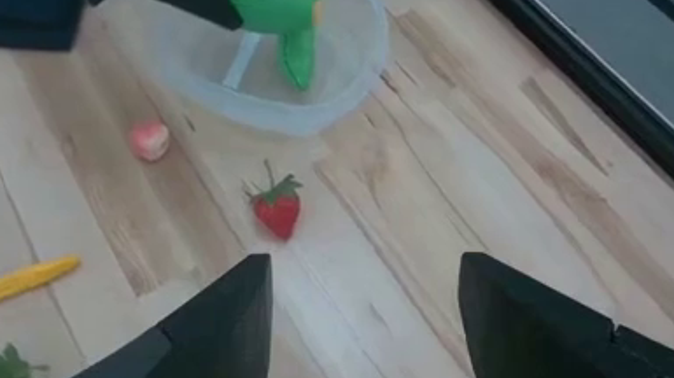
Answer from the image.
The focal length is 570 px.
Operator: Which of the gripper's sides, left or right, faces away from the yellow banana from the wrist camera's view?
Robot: right
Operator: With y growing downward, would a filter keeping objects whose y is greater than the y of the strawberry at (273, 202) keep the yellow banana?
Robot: yes
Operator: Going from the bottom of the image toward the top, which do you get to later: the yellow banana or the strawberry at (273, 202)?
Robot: the strawberry
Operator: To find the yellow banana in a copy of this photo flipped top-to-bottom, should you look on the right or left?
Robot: left
